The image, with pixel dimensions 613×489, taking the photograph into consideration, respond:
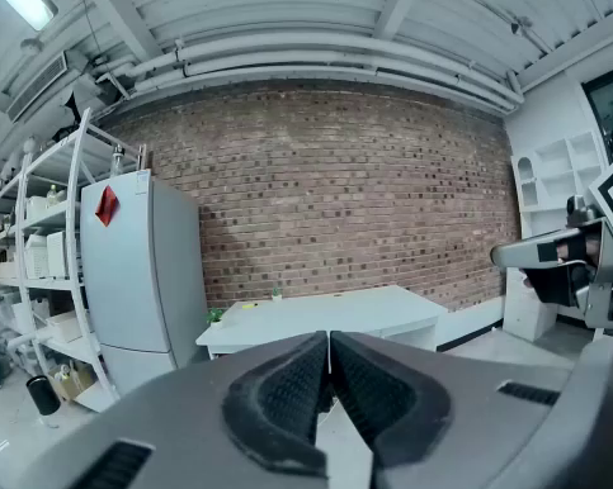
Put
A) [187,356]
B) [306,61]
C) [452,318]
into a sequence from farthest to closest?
1. [452,318]
2. [306,61]
3. [187,356]

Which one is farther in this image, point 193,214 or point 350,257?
point 350,257

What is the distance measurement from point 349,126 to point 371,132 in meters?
0.184

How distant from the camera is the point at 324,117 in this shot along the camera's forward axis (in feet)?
4.376

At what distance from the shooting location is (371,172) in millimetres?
1357

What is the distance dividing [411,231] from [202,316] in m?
1.641

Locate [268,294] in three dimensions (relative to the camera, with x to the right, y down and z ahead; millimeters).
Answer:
(-272, 356, 1339)

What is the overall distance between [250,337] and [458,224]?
1815 mm

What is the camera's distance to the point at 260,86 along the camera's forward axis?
130.7cm

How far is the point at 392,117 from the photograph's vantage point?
4.465ft

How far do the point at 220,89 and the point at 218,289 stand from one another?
5.343 ft

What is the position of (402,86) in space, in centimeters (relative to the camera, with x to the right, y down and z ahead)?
(87.8, -150.1, 135.1)

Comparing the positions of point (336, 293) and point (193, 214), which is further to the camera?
point (336, 293)

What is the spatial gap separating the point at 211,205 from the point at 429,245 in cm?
172.5

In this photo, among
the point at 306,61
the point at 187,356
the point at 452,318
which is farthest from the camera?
the point at 452,318

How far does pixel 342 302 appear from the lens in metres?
1.143

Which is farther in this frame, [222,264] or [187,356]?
[222,264]

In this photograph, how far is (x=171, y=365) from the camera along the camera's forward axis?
736 millimetres

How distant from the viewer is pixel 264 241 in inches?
52.42

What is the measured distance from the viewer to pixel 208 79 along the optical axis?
1222mm

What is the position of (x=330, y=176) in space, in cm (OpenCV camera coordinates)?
(17.2, -49.8, 134.4)

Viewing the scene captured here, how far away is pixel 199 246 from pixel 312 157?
101.9cm

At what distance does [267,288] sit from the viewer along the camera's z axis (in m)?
1.338
